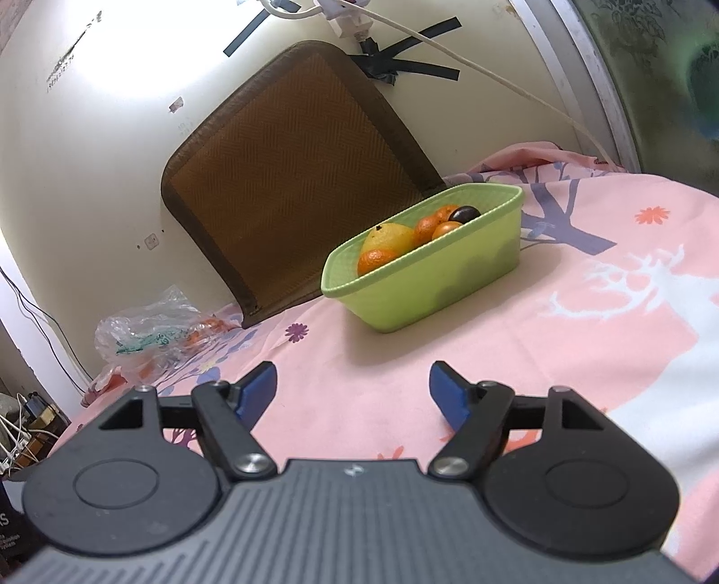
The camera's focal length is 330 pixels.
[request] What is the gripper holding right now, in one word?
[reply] Nothing
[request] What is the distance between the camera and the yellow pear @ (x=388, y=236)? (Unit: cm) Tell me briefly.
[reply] About 28.7 centimeters from the camera.
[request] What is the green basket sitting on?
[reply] The green basket is sitting on a pink patterned cloth.
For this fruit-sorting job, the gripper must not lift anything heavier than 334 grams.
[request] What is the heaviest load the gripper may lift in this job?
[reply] The gripper may lift at most 334 grams.
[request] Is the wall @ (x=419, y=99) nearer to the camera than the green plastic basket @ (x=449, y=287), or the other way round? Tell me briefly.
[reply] Looks like the green plastic basket.
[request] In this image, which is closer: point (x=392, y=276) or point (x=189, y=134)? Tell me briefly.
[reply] Closer: point (x=392, y=276)
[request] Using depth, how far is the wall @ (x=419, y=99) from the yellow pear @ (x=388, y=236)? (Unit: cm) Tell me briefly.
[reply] It comes to 27.0 centimeters.
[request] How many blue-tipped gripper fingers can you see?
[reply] Two fingers
